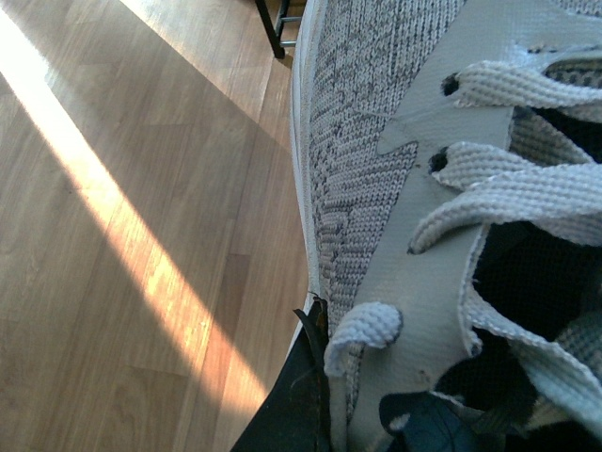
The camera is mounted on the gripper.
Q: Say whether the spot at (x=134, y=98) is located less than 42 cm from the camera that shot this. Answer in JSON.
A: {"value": false}
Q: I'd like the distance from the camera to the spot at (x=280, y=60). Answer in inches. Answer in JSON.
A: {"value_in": 27.9}
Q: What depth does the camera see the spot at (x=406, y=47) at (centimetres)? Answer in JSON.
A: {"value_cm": 7.8}
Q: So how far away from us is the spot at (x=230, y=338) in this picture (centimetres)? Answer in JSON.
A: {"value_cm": 55.6}
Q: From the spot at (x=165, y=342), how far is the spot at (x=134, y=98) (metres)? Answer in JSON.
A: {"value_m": 0.487}
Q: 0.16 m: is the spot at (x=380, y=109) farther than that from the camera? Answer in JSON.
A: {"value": false}
